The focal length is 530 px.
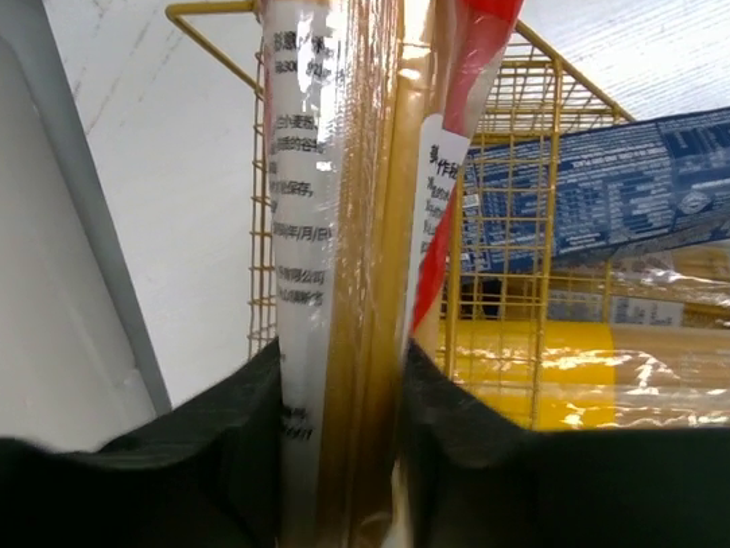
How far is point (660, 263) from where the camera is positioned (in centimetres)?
33.9

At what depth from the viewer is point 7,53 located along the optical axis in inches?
19.79

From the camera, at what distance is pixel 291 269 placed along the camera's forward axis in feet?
0.348

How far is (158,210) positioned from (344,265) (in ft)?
1.268

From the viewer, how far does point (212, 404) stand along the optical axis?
92 mm

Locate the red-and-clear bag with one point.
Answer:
[346,158]

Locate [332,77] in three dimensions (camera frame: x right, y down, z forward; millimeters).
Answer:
(-6, -36, 98)

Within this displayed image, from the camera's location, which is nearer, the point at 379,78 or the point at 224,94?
the point at 379,78

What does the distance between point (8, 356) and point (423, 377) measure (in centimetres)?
39.7

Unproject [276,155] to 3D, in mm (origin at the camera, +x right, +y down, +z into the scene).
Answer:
(-17, -23, 103)

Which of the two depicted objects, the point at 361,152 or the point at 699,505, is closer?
the point at 699,505

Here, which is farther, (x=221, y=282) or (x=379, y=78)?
(x=221, y=282)

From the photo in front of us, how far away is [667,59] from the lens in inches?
14.51

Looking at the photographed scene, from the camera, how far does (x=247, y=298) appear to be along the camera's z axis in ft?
1.422

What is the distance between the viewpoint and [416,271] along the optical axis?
11.5 centimetres

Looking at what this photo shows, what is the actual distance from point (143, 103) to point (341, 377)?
42.0cm

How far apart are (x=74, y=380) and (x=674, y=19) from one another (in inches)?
21.12

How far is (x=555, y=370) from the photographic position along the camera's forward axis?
283mm

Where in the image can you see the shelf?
[508,131]
